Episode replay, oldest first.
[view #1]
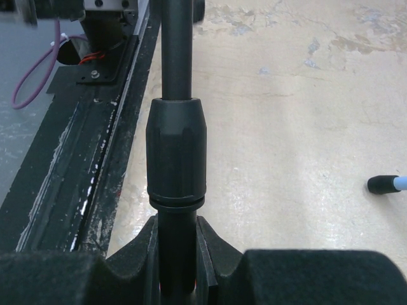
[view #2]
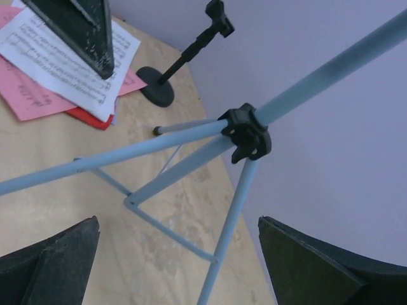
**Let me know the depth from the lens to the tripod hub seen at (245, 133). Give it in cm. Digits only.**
26.6

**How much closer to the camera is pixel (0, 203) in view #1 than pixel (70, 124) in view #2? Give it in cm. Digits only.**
10.4

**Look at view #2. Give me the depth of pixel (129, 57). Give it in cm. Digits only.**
62.7

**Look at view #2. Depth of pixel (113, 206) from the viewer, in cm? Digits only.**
41.9

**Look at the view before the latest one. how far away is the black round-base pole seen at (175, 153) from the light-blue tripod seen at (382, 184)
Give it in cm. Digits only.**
27.2

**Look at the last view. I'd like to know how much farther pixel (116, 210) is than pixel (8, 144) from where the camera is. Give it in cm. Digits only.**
7.6

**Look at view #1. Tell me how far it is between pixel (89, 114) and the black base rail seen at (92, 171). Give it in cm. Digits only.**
10.2

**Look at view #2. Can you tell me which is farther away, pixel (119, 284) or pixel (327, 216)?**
pixel (327, 216)

